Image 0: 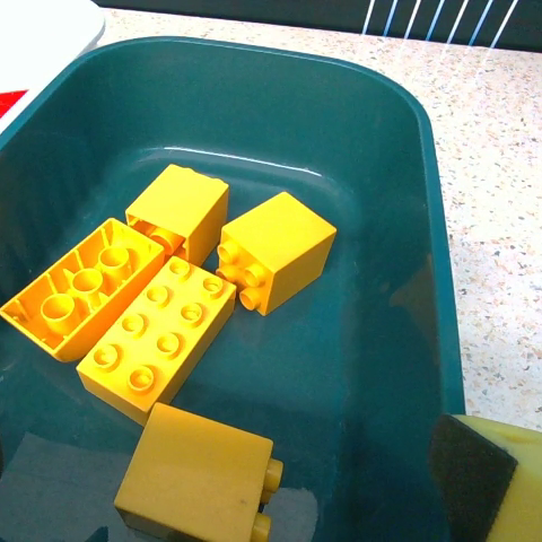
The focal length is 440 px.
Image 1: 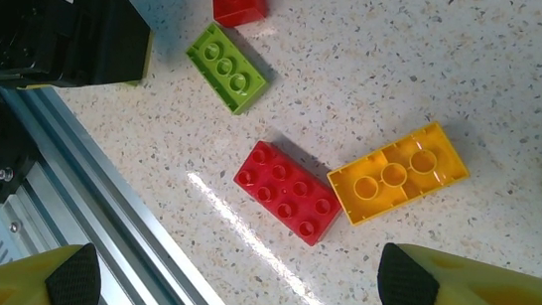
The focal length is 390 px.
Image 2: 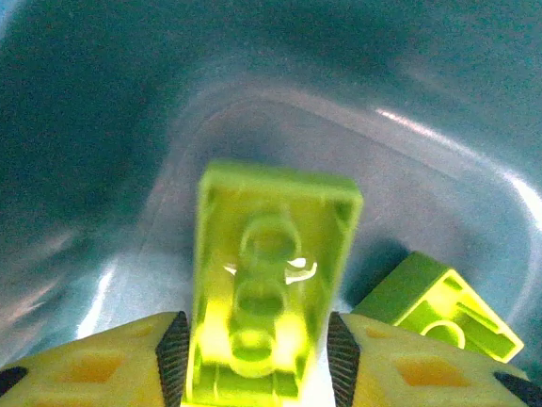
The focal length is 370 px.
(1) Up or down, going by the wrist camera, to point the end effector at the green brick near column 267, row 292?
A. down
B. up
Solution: B.
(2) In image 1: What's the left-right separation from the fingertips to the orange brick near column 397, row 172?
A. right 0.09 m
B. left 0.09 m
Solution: A.
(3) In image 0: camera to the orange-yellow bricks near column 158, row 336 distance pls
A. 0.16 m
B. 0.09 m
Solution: A.
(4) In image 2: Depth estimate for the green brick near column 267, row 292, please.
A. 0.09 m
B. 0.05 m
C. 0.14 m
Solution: A.
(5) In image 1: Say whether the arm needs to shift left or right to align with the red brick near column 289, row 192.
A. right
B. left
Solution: A.
